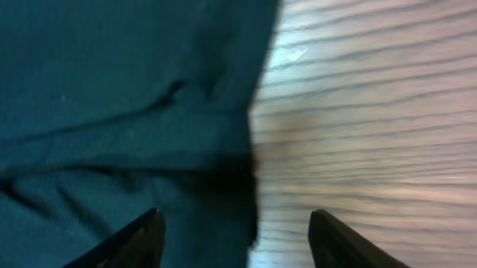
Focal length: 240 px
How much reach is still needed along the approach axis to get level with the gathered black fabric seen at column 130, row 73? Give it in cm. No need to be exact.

about 9 cm

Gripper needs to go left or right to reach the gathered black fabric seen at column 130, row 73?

left

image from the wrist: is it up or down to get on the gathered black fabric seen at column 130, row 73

up

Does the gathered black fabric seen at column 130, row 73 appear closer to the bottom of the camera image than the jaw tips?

no

